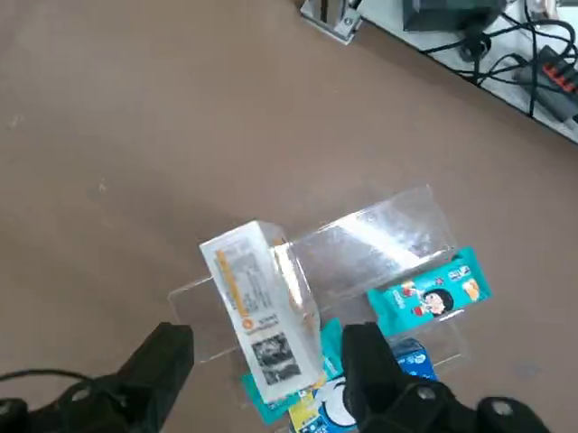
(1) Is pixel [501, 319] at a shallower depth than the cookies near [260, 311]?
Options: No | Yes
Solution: No
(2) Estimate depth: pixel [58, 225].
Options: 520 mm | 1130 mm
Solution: 520 mm
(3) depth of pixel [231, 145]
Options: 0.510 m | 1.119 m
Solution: 0.510 m
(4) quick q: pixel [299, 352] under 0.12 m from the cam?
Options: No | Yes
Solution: No
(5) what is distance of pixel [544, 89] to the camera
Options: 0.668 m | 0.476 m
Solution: 0.476 m
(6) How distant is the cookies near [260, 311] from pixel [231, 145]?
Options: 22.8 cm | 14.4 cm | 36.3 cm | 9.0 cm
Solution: 36.3 cm
